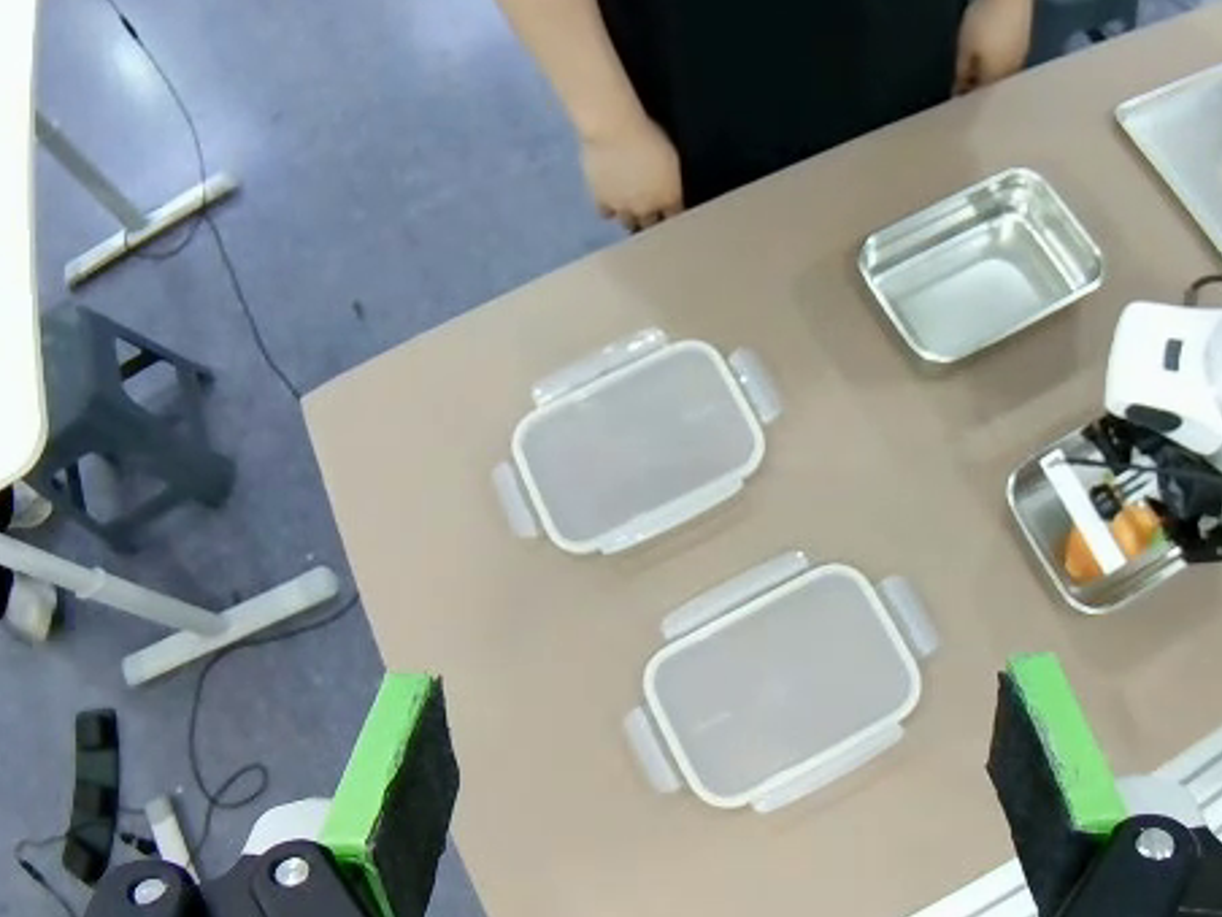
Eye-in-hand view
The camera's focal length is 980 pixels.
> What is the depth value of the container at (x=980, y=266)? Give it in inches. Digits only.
32.5
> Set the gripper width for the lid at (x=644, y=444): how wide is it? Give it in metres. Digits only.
0.191
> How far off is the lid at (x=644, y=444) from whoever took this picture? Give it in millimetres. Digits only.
779
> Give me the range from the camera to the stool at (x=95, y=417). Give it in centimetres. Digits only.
142.0
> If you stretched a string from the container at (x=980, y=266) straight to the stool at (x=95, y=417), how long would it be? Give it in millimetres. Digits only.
1418
